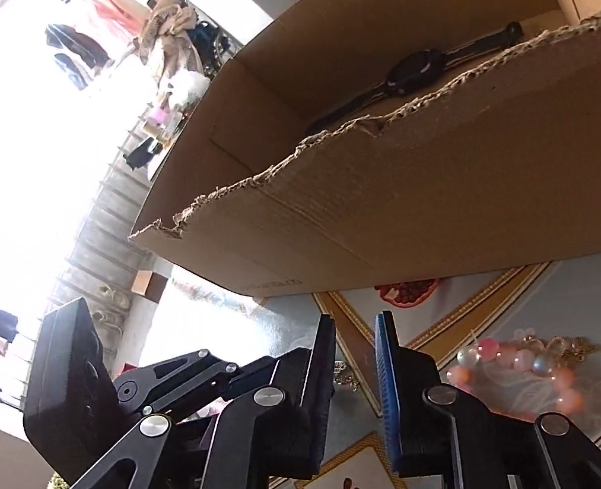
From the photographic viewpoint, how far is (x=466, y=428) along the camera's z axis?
6.4 centimetres

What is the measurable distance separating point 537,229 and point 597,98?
66 mm

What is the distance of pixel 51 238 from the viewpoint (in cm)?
215.9

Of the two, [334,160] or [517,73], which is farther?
[334,160]

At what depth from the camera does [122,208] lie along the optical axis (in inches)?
98.75

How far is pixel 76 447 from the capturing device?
108 millimetres

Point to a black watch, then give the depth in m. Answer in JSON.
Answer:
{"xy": [413, 69], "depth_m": 0.259}

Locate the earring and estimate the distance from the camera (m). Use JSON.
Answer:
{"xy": [344, 375], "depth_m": 0.198}

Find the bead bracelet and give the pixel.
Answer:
(525, 365)

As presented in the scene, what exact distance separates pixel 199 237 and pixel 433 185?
0.135 metres

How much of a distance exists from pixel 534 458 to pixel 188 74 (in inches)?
75.37

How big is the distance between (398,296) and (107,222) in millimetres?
2693

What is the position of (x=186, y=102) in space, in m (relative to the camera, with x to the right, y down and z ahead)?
(-0.570, -0.675, 1.623)

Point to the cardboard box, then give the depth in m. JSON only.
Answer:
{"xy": [463, 191], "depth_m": 0.111}

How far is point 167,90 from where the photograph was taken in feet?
6.155

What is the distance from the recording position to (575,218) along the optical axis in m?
0.105

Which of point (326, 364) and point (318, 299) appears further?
point (318, 299)

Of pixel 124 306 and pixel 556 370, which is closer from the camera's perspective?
pixel 556 370

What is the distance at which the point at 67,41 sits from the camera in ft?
5.782

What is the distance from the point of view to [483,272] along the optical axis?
16.3cm

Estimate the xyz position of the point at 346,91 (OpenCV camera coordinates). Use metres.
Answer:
(0.042, -0.151, 0.338)
